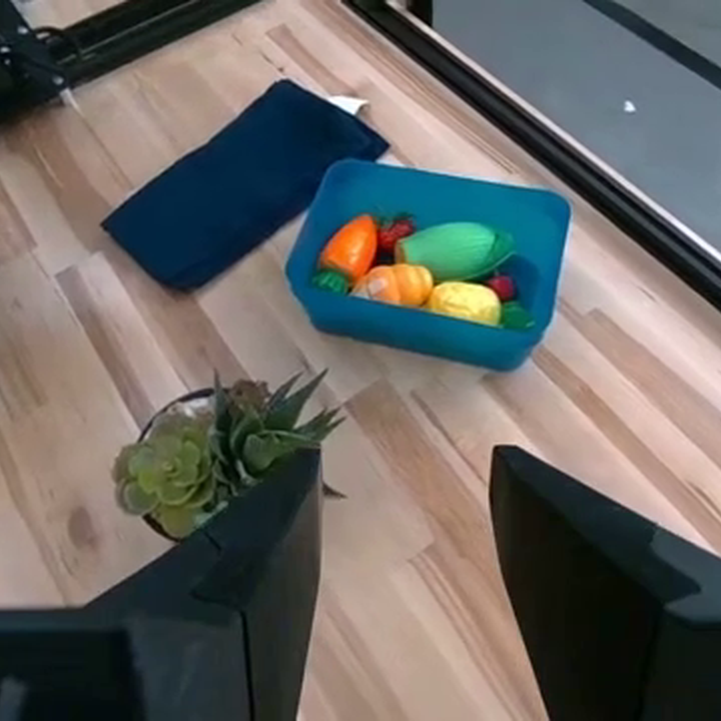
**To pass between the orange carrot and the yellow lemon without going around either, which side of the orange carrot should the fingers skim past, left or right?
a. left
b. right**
b

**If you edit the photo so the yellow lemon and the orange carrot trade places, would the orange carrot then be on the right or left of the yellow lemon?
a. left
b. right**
b

